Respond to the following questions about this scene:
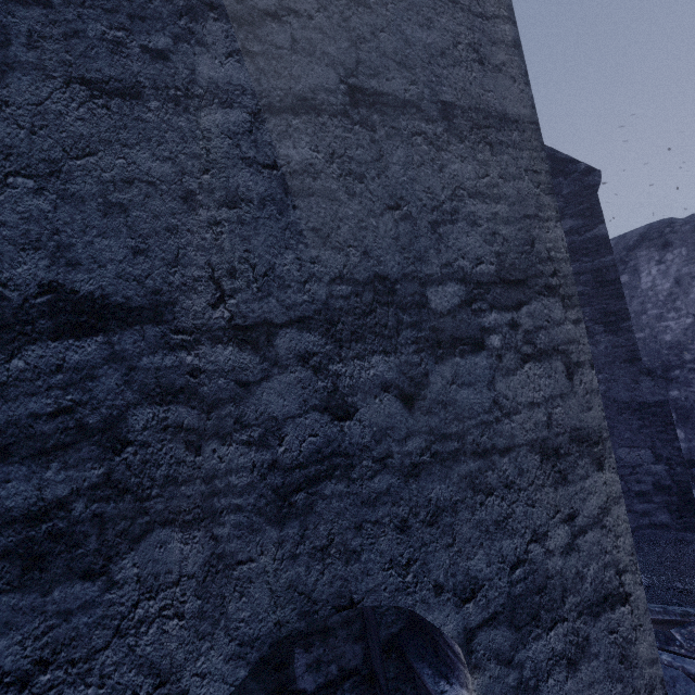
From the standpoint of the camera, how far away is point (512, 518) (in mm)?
1649

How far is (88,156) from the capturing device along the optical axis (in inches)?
47.8

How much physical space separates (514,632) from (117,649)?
159 centimetres

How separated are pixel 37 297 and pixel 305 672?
229cm

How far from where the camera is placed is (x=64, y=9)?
4.08 ft

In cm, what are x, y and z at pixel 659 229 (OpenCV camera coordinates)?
(548, -207, 610)

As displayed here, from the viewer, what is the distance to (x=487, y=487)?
1.62 m

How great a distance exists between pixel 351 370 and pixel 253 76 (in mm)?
1307

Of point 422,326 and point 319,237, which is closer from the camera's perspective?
point 319,237

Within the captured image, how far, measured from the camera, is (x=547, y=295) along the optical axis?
1915mm

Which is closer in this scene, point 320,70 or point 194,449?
point 194,449

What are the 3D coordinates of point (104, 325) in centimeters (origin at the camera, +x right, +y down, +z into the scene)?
(-82, -7, 117)

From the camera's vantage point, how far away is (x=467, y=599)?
1515 millimetres

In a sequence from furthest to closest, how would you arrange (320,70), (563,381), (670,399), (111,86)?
(670,399) → (563,381) → (320,70) → (111,86)

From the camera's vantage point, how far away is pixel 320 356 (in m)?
1.42

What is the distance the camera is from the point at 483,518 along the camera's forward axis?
1595 millimetres

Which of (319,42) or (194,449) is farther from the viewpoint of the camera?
(319,42)

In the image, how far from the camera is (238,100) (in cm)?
143

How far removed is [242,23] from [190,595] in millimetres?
2231

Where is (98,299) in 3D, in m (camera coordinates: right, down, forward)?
(-0.84, -0.16, 1.17)

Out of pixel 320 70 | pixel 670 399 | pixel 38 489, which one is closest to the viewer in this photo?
pixel 38 489

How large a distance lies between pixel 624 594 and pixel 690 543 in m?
3.42

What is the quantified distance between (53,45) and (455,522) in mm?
2399
